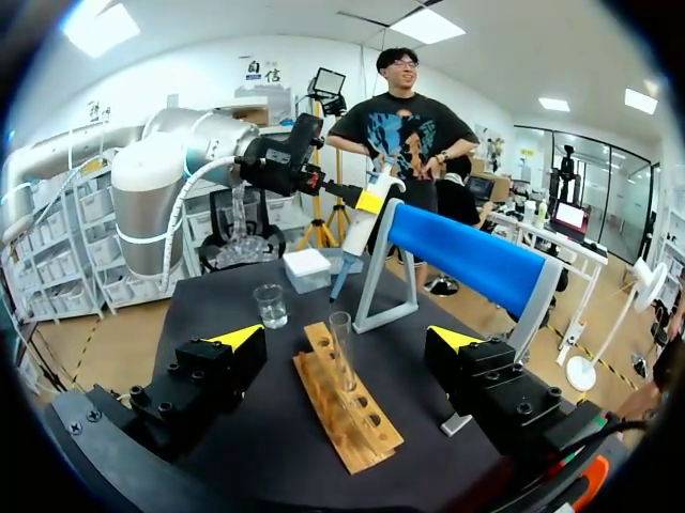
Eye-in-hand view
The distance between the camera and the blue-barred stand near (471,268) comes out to 24 centimeters.
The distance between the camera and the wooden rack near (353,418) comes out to 21 centimeters.
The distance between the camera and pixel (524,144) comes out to 382 centimeters.
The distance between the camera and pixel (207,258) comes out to 125 centimeters.
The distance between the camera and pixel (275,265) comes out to 74 centimeters.
